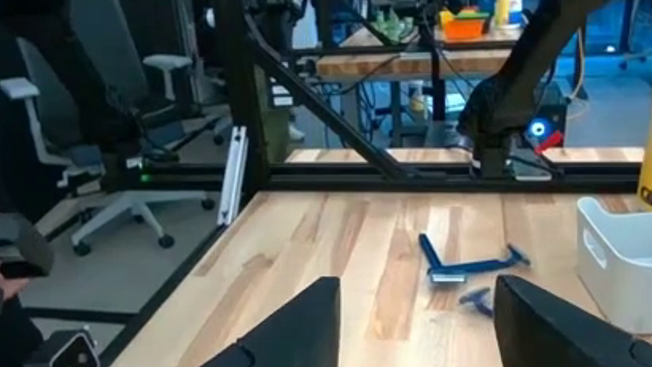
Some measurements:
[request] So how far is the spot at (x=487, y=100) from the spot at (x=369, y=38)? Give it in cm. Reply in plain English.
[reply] A straight line from the spot at (x=487, y=100) to the spot at (x=369, y=38) would be 144.2 cm long.
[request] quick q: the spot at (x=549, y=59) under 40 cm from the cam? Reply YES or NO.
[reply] NO.
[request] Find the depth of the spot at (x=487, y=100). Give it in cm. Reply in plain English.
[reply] Seen from the camera, the spot at (x=487, y=100) lies at a depth of 68.3 cm.
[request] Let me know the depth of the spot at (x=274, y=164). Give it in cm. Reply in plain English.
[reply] Relative to the camera, the spot at (x=274, y=164) sits at a depth of 84.9 cm.
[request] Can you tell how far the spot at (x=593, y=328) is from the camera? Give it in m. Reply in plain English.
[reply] Relative to the camera, the spot at (x=593, y=328) sits at a depth of 0.075 m.
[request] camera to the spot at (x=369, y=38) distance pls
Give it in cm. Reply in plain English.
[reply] The spot at (x=369, y=38) lies at roughly 205.2 cm from the camera.
